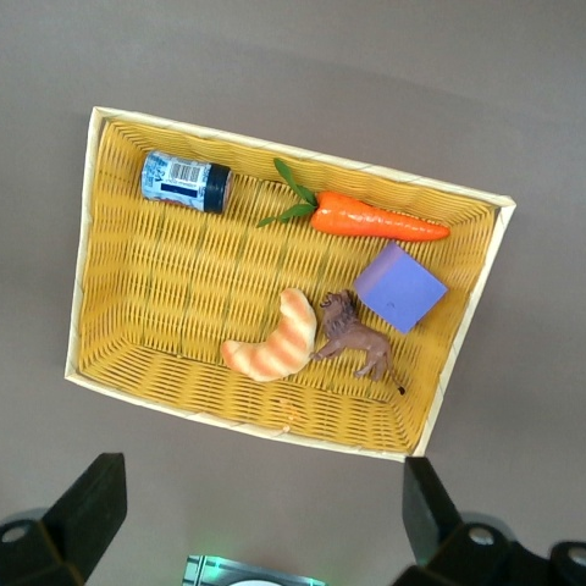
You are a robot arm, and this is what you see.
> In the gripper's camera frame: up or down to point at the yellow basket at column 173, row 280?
Up.
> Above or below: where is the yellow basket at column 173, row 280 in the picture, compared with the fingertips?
Above.
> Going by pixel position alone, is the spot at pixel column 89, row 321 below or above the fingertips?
Above.
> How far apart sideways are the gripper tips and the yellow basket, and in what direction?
Left 12.5 cm.
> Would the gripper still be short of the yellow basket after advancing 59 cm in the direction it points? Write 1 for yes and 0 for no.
0
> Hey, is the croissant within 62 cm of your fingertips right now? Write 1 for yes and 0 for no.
1
